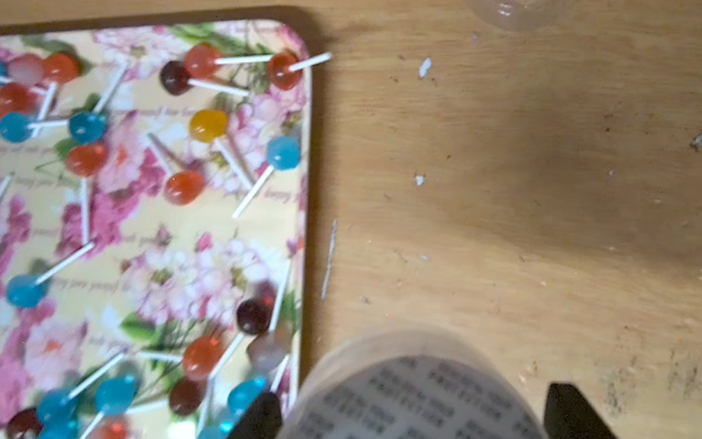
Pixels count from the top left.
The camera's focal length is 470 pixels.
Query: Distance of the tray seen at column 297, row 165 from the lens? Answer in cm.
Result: 20.2 cm
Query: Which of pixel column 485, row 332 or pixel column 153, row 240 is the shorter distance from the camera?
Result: pixel column 485, row 332
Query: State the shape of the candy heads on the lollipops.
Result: The candy heads are round, like small balls.
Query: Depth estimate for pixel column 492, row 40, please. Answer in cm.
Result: 18.0 cm
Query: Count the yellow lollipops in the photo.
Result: There is one yellow lollipop.
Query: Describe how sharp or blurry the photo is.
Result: The photo is somewhat blurry, with soft edges and details.
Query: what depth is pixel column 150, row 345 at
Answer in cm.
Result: 23.0 cm
